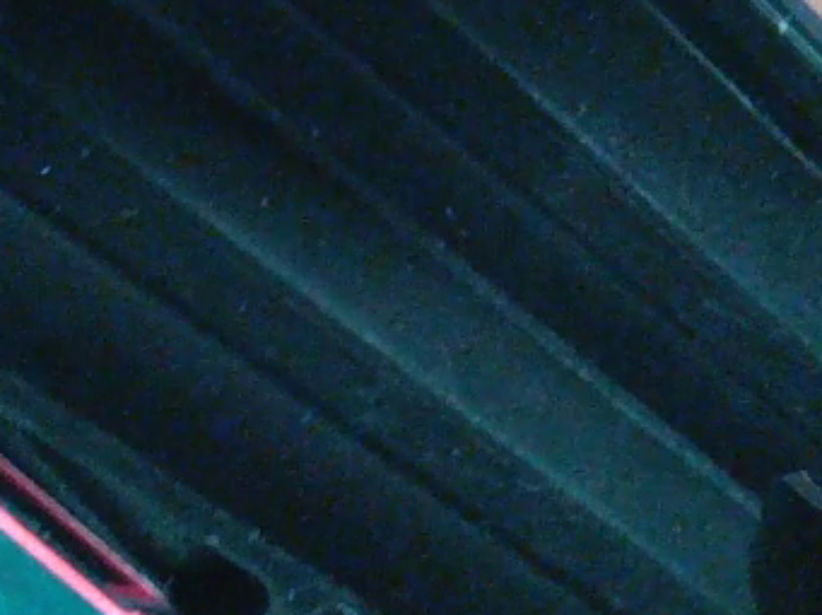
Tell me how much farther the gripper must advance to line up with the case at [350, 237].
4.8 centimetres
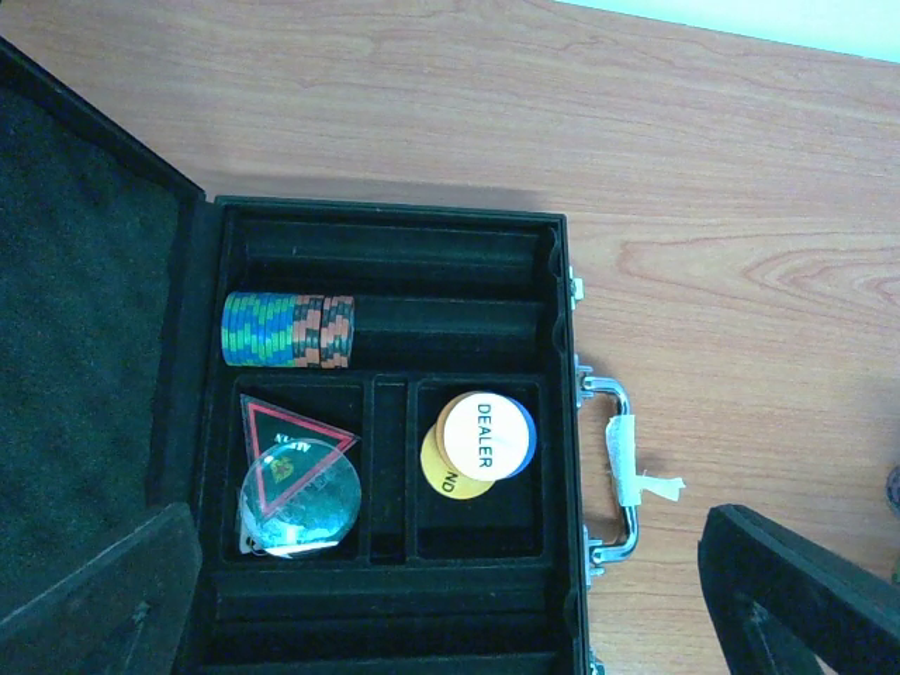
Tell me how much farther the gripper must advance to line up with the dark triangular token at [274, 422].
17.9 centimetres
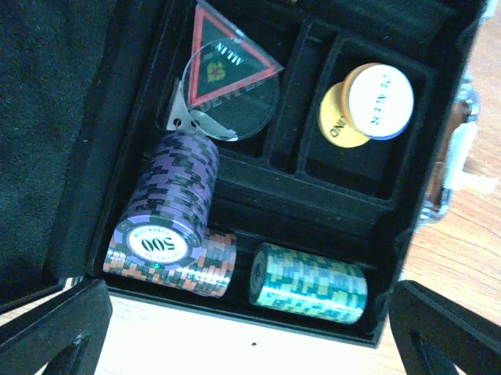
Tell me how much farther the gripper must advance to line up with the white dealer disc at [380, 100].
13.9 centimetres
